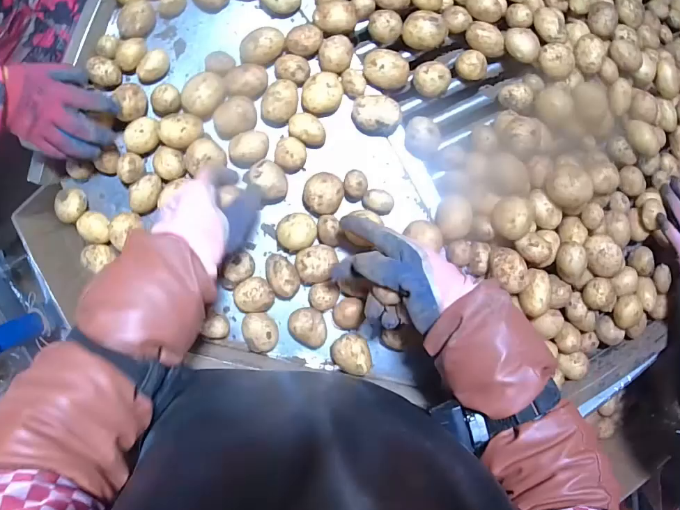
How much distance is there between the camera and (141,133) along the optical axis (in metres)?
0.48

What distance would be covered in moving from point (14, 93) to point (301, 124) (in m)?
0.34

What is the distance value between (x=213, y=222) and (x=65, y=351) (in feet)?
0.60

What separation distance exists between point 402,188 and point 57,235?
0.62 meters

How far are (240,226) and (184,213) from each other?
5.8cm

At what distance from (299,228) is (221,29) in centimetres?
29.8

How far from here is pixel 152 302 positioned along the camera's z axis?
32.7 centimetres

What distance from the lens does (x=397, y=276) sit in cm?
39.6

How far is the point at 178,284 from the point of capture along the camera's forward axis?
0.34 meters

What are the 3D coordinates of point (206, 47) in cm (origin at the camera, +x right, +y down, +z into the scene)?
(-16.4, -28.7, 51.2)

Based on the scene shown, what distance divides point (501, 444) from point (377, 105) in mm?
381

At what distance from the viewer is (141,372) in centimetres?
32.4

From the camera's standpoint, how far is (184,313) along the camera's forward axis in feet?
1.12

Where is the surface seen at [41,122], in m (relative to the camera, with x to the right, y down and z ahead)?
(-0.328, -0.167, 0.387)

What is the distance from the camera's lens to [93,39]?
0.47m

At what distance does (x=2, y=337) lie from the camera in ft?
2.24

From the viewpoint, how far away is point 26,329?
78.2 centimetres

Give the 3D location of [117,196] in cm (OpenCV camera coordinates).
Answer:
(-30.0, -8.9, 52.9)
